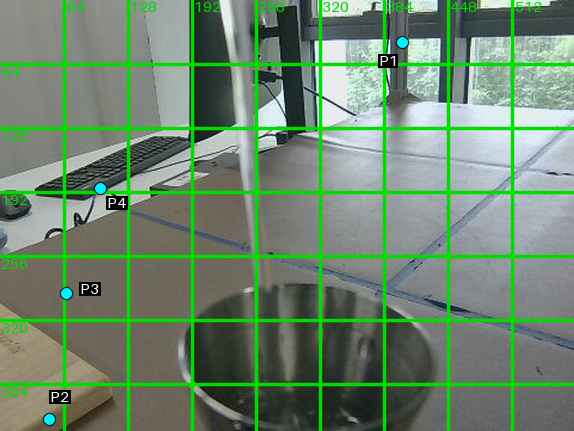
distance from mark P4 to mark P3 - 64.9 cm
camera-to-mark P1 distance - 123.1 cm
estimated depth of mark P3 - 53.7 cm
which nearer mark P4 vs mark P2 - Mark P2
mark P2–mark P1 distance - 109.5 cm
